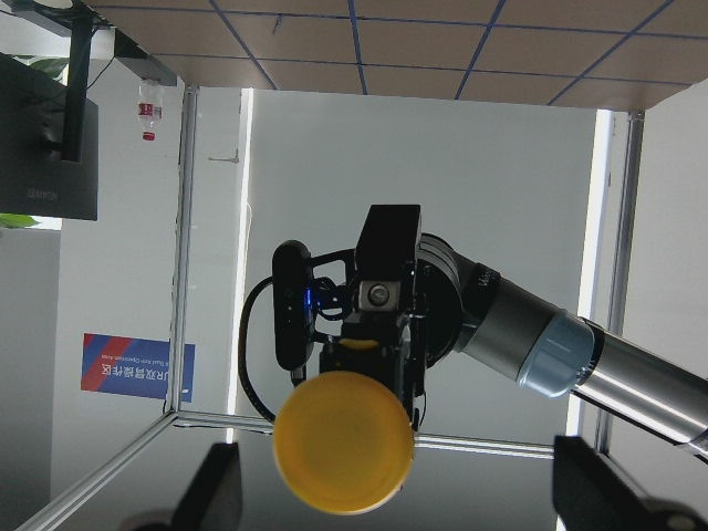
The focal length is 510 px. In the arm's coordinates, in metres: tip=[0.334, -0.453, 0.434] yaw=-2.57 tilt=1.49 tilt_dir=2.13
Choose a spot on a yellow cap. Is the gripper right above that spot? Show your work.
Yellow cap: pixel (343, 434)
Going straight down, the gripper lands: above the picture
Gap right in the picture ≈ -0.017 m
Gap up in the picture ≈ 0.024 m (as if seen from straight overhead; perspective puts the point's pixel below the landing spot)
Picture right, in the arm's axes = (cos(yaw), sin(yaw)) = (cos(-2.57), sin(-2.57)) = (-0.841, -0.541)
Picture up, in the arm's axes = (-sin(yaw), cos(yaw)) = (0.541, -0.841)
Move = gap right × picture right + gap up × picture up = -0.017 × (-0.841, -0.541) + 0.024 × (0.541, -0.841) = (0.027, -0.011) m
Goal = tip + move = (0.334, -0.453) + (0.027, -0.011) = (0.361, -0.464) m
Distance to move = √(0.027² + (-0.011)²) = 0.029 m
Lined up (within 0.02 m)? 0.029 ≥ 0.02, so no
